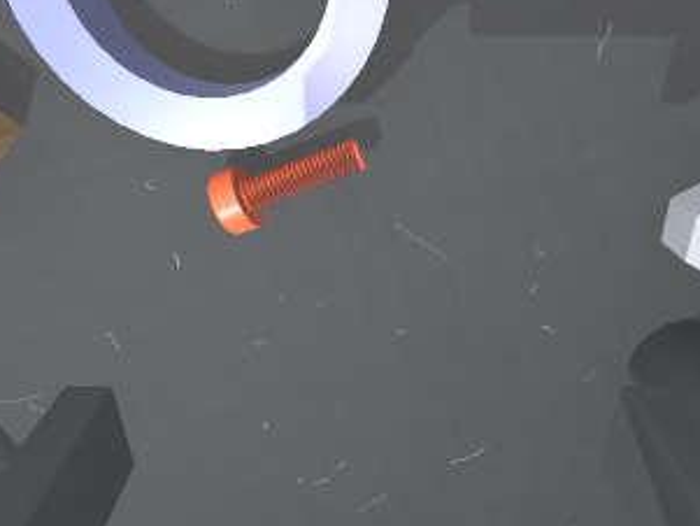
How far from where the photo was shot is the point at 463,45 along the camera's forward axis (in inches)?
6.30

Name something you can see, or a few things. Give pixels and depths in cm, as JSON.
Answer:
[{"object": "bolt", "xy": [282, 182], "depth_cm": 16.9}]

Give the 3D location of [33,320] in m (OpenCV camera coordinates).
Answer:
(-0.133, 0.023, 0.221)

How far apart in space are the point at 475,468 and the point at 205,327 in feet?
0.50

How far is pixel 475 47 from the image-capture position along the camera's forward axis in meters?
0.16

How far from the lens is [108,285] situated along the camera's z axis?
0.693 ft

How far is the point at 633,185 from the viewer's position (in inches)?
7.20

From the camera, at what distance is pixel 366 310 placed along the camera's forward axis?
0.21 meters

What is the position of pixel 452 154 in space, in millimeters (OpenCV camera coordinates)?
(38, -40, 179)

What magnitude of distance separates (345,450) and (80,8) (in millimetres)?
214

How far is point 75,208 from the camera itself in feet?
0.64

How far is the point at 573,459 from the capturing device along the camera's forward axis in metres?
0.26

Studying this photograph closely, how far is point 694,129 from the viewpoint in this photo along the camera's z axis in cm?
17.2
